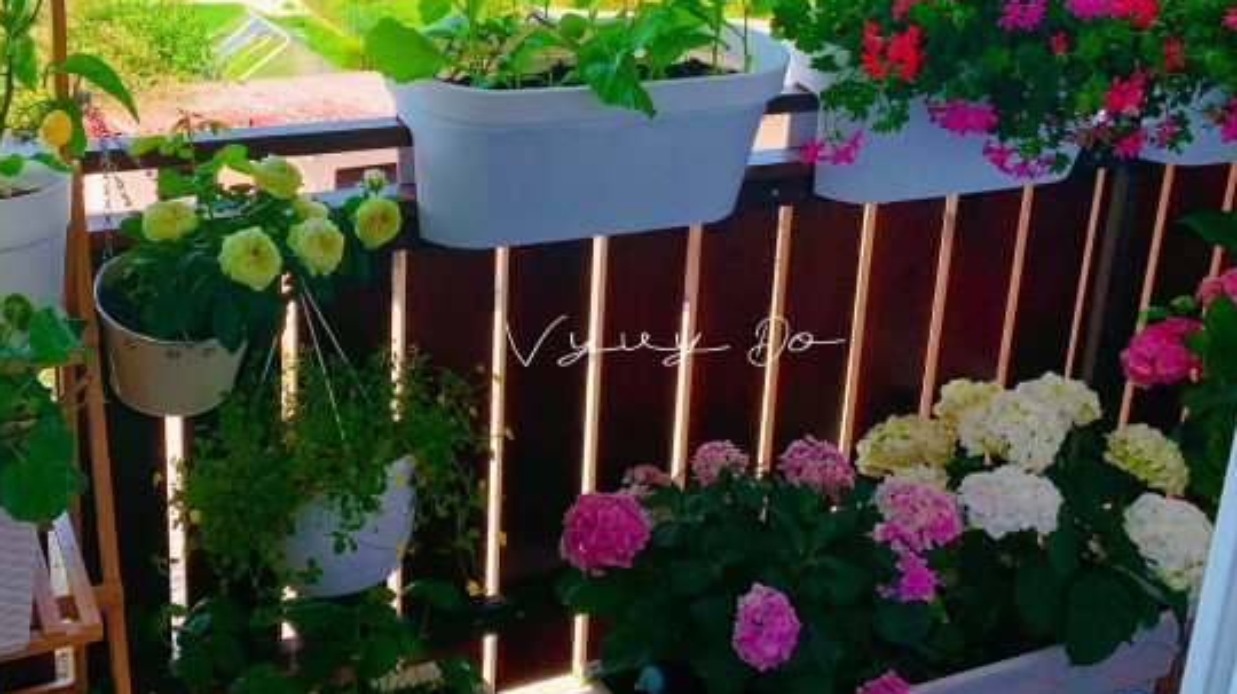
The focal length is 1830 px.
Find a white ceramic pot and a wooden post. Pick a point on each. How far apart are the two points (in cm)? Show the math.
White ceramic pot: pixel (585, 152), depth ~ 247.2 cm
Wooden post: pixel (90, 363), depth ~ 224.4 cm
Offset in the image plane ~ 67.7 cm
Depth offset = 247.2 - 224.4 = 22.8 cm
Straight-line distance = sqrt(offset in the image plane**2 + depth offset**2) = sqrt(67.7**2 + 22.8**2) = 71.4 cm
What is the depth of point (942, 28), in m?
2.56
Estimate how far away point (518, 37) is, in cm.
251.8
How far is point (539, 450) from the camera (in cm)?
288.9
